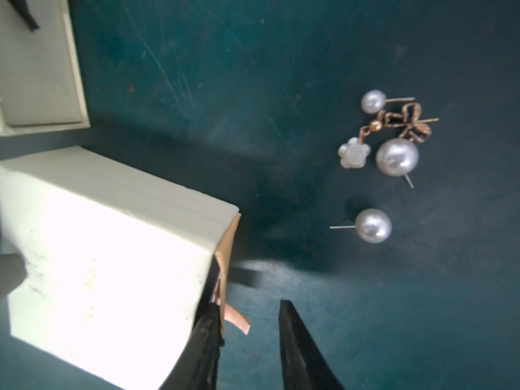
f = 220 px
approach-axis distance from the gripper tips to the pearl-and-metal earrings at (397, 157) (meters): 0.020
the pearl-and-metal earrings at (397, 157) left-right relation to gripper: right
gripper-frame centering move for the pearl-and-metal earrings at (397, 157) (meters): right by 0.060, up by 0.061
